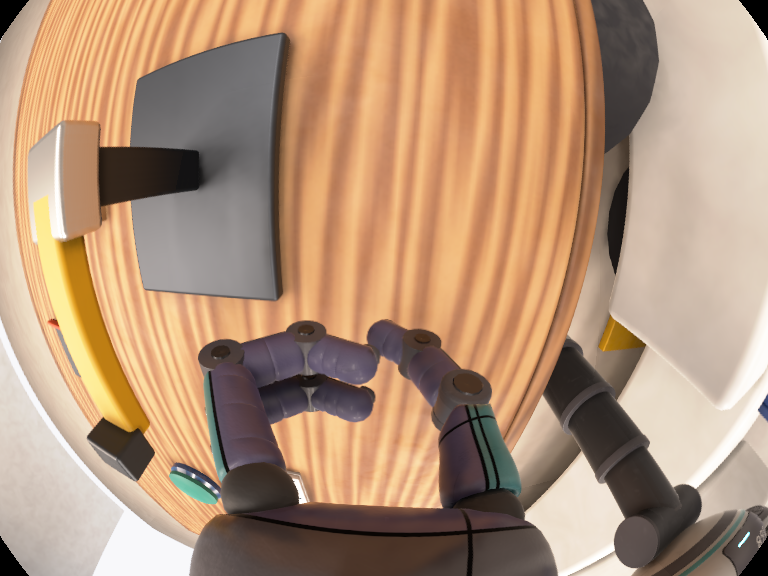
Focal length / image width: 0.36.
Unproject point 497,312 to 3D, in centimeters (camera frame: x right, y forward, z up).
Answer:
(9.2, 21.1, -2.0)

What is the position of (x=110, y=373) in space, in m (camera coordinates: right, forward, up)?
(-0.136, 0.084, -0.043)

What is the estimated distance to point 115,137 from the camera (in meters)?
0.147

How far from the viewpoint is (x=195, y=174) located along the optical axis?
0.492 ft

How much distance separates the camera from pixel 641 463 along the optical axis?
8.89 inches

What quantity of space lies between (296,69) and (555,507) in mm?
2116

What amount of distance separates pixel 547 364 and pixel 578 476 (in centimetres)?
157.0

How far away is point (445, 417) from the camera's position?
62 millimetres

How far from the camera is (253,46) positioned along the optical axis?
4.82 inches

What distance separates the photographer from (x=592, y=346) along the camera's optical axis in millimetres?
1244

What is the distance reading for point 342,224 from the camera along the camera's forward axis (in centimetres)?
18.6

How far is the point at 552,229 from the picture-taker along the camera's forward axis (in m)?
0.185

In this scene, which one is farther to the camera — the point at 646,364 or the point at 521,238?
the point at 646,364

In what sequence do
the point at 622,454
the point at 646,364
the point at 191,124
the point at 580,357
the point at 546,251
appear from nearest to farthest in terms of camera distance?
the point at 191,124, the point at 546,251, the point at 622,454, the point at 580,357, the point at 646,364

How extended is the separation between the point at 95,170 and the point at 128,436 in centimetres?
13.4

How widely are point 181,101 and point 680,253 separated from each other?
96.6 centimetres

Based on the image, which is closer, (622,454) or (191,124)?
(191,124)

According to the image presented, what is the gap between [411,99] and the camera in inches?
6.06

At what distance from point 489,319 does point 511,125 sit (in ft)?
0.498

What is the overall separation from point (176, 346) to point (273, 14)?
31.9 centimetres

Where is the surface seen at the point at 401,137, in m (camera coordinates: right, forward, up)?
(0.012, 0.164, 0.100)

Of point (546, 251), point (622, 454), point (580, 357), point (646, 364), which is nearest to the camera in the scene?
point (546, 251)

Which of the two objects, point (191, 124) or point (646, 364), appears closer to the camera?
point (191, 124)
